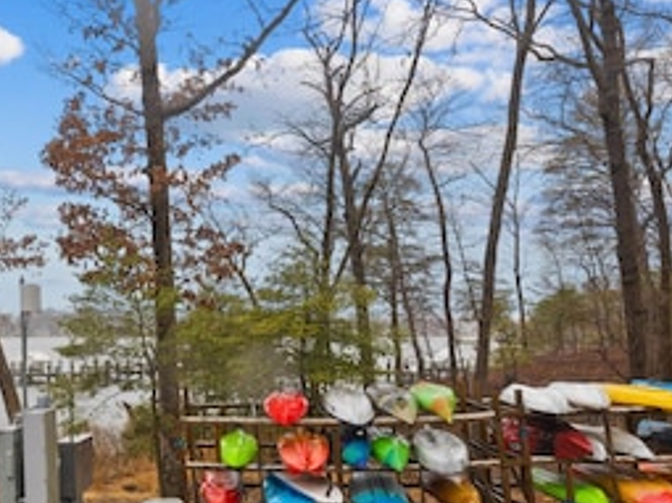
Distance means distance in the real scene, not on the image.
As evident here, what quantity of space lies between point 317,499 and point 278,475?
609 millimetres

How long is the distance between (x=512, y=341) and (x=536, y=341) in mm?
8285

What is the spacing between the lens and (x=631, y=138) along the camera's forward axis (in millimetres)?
26160

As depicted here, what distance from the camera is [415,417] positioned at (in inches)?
317

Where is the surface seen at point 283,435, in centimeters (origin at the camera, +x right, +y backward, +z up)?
(-54, -886, -189)

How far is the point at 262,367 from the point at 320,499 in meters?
3.04

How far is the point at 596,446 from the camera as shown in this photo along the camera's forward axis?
8467 millimetres

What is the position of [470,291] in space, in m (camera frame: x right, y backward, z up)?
(4.65, -33.30, -1.55)

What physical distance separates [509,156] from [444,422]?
9.16 metres

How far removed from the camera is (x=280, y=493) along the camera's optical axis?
7825 millimetres

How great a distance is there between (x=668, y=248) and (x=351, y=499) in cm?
1552

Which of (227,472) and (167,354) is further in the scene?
(167,354)

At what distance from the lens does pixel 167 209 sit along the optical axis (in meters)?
10.5

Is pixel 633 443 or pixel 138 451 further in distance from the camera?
pixel 138 451

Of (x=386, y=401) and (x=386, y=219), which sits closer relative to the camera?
(x=386, y=401)

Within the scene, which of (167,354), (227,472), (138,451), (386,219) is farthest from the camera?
(386,219)

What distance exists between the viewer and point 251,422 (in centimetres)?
807

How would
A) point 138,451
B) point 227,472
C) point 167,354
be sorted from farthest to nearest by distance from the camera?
1. point 138,451
2. point 167,354
3. point 227,472

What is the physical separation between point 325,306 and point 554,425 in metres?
3.08

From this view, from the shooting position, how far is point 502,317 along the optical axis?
31.1m

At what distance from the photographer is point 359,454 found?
26.2 ft

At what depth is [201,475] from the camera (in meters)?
9.30

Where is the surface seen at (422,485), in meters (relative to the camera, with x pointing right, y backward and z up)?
(0.81, -8.59, -2.28)
